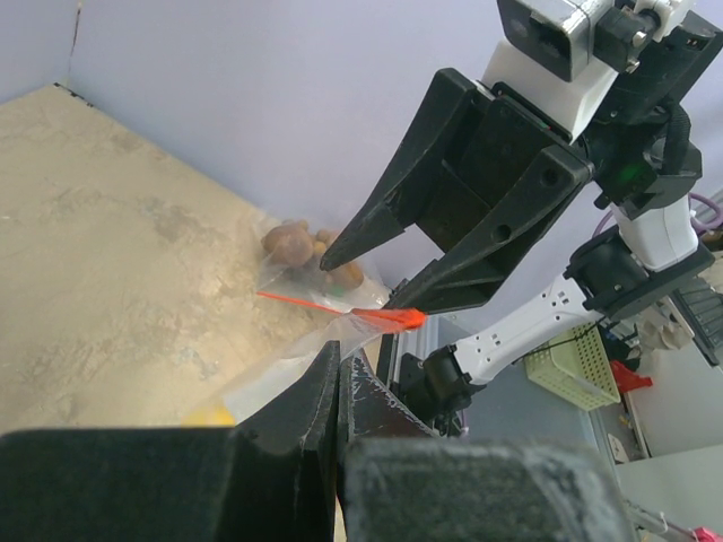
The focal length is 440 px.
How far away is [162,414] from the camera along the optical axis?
0.510 m

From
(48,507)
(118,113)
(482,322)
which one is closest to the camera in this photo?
(48,507)

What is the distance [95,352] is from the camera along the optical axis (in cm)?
51.1

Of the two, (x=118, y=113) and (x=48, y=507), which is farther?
(x=118, y=113)

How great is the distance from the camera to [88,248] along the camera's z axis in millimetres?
587

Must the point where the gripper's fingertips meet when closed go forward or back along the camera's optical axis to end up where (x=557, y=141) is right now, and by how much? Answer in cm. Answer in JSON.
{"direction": "forward", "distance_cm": 5.2}

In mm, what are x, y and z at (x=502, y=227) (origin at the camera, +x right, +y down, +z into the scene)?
(66, -23, 213)

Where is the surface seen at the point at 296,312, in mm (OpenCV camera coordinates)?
(-117, 62, 731)

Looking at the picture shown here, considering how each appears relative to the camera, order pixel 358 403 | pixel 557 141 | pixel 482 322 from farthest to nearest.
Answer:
pixel 482 322 → pixel 557 141 → pixel 358 403

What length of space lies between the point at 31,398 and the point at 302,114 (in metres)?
0.559

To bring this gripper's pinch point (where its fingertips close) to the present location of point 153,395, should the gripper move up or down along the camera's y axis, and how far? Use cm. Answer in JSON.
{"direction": "down", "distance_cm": 11.9}

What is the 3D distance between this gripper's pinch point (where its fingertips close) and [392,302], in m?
0.079

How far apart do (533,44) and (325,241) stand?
0.592 m

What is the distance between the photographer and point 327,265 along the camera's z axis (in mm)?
246

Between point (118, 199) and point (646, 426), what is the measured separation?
3.060 metres

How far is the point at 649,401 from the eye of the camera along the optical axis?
2757 mm

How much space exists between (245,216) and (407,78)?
0.370m

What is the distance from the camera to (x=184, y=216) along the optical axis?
0.722 m

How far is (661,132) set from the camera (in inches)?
10.96

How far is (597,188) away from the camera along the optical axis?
2.464 ft

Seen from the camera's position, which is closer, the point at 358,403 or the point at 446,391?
the point at 358,403

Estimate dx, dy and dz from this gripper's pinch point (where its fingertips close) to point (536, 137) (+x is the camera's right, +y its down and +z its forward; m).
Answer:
(0.088, -0.090, 0.060)

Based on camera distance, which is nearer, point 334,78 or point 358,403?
point 358,403

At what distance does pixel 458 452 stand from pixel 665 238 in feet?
1.623

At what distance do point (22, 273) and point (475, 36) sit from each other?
68.3cm

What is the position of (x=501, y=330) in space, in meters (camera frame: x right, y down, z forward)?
(0.185, 0.077, 0.607)

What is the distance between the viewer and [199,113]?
782 mm
